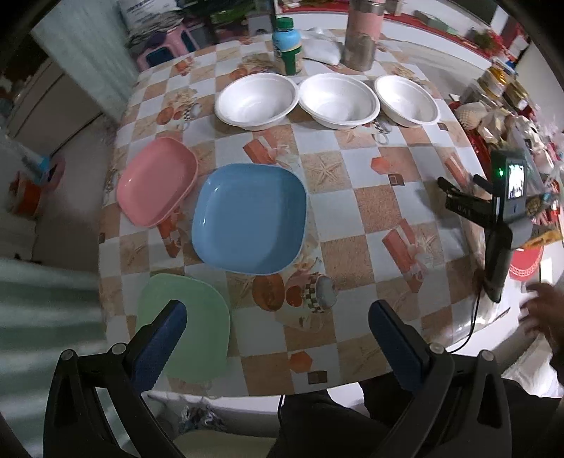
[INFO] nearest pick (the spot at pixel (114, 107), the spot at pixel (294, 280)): the spot at pixel (294, 280)
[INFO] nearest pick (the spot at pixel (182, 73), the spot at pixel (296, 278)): the spot at pixel (296, 278)
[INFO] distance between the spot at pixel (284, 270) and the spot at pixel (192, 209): 7 inches
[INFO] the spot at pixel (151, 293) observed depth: 11 inches
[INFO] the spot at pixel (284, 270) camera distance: 11 inches
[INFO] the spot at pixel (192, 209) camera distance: 12 inches
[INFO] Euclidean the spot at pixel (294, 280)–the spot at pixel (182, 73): 22 inches
